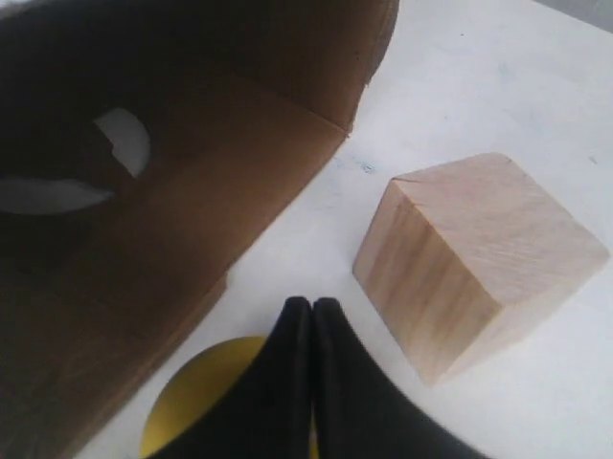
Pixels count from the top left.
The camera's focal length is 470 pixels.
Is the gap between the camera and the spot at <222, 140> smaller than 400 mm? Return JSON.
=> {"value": true}
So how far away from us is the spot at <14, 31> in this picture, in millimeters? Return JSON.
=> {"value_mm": 285}
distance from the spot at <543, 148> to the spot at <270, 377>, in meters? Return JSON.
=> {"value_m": 0.303}
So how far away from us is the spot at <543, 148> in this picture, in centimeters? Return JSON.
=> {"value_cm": 32.3}
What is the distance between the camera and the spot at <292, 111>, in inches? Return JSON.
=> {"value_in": 11.3}
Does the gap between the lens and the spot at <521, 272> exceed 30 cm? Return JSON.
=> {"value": false}
